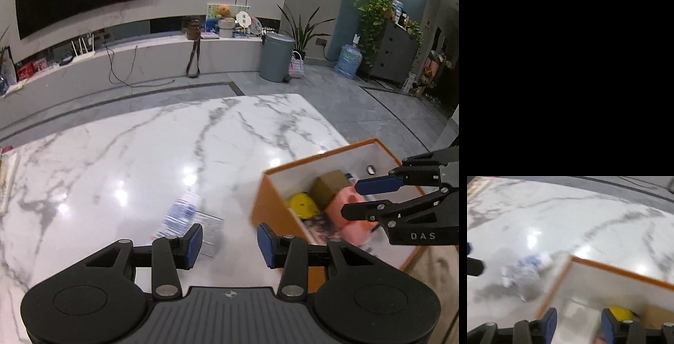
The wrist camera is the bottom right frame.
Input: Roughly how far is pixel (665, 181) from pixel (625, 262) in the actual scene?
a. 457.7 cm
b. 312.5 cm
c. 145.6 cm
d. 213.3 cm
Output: c
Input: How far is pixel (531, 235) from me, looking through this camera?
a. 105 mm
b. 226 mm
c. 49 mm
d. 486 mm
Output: d
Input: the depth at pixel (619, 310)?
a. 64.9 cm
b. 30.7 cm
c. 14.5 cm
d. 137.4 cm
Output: b
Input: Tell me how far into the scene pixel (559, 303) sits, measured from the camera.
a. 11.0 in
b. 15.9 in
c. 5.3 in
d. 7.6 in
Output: a
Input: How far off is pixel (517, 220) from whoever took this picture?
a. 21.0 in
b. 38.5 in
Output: a
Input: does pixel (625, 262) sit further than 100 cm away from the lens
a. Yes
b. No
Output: b
